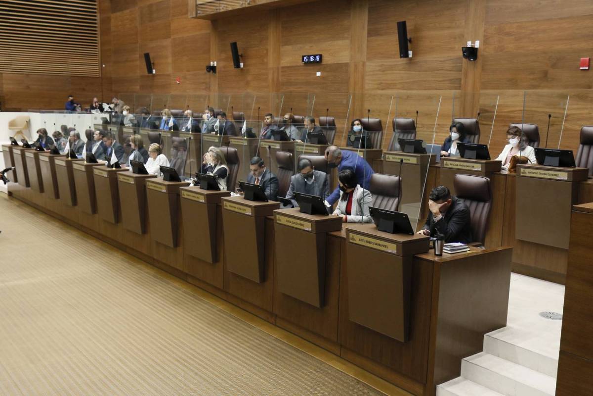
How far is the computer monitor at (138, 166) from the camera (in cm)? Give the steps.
Edges: (130, 160), (148, 173)
Physical size ≈ 21.0 cm
Size in the image = √((148 − 130)² + (173 − 160)²) = 22 px
Focal length ≈ 550 px
Distance from the camera = focal length × physical size ÷ size in the image = 550 × 21.0 ÷ 22 = 525.0 cm
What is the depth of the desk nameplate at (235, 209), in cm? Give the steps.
Edges: (222, 203), (252, 212)
Physical size ≈ 21.3 cm
Size in the image = √((252 − 222)² + (212 − 203)²) = 31 px
Distance from the camera = focal length × physical size ÷ size in the image = 550 × 21.3 ÷ 31 = 377.9 cm
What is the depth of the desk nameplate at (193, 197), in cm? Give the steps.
Edges: (180, 192), (205, 199)
Physical size ≈ 20.0 cm
Size in the image = √((205 − 180)² + (199 − 192)²) = 26 px
Distance from the camera = focal length × physical size ÷ size in the image = 550 × 20.0 ÷ 26 = 423.1 cm
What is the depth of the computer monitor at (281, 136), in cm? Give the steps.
Edges: (270, 138), (289, 138)
Physical size ≈ 24.4 cm
Size in the image = 289 − 270 = 19 px
Distance from the camera = focal length × physical size ÷ size in the image = 550 × 24.4 ÷ 19 = 706.3 cm
